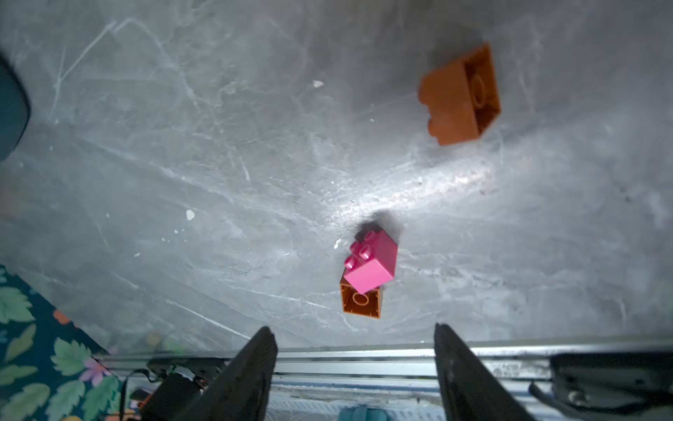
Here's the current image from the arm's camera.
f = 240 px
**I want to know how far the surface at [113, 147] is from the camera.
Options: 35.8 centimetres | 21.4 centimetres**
21.4 centimetres

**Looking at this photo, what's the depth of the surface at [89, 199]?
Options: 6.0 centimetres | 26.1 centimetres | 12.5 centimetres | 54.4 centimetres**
26.1 centimetres

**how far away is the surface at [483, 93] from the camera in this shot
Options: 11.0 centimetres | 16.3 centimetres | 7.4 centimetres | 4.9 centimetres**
11.0 centimetres

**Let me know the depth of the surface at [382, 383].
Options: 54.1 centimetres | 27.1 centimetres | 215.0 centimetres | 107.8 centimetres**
27.1 centimetres

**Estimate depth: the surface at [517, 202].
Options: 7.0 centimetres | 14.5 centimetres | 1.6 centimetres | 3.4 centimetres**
14.5 centimetres

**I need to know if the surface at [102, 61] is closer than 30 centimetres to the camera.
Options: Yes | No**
Yes

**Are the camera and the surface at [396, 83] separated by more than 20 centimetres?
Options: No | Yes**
No

